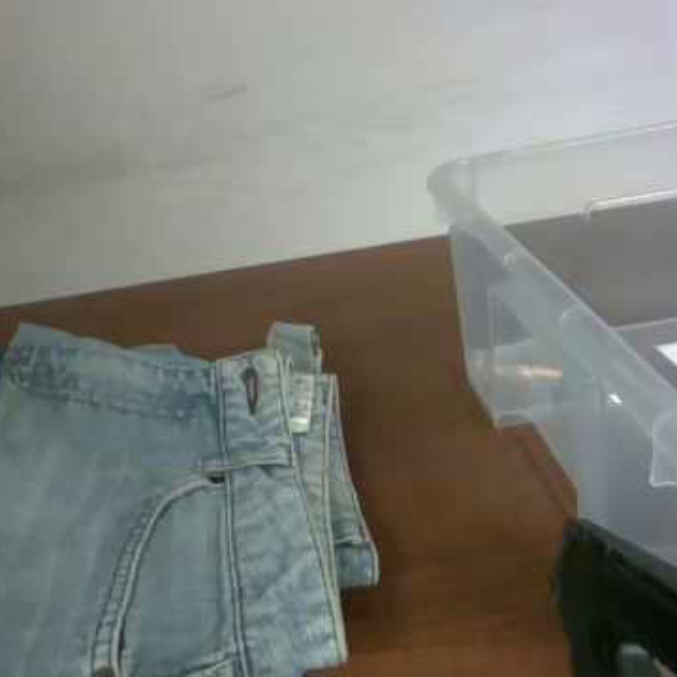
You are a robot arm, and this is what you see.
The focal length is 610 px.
Operator question: is the container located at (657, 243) on the right of the gripper?
=> Yes
How far would the fingers have to move in a straight line to touch the jeans located at (151, 544), in millimetres?
=> 202mm
In gripper-forward terms, how far away is the container from the tips, in millimetres?
=> 306mm
